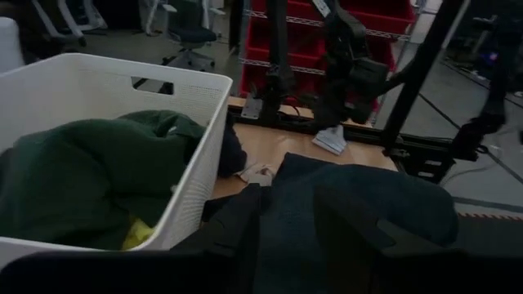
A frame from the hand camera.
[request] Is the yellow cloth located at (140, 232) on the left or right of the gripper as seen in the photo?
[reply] left
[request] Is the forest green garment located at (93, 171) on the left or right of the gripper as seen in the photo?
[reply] left
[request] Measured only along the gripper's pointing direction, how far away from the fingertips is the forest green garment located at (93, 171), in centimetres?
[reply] 17.8
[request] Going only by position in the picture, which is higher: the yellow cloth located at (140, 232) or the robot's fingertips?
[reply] the robot's fingertips
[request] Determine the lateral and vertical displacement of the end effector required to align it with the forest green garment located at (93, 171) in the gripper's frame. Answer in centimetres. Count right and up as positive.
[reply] [-20.6, -7.1]
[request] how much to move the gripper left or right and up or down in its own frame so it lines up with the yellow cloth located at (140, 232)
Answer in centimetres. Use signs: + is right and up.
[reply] [-16.4, -15.4]
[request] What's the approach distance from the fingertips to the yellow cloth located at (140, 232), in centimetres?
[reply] 17.7
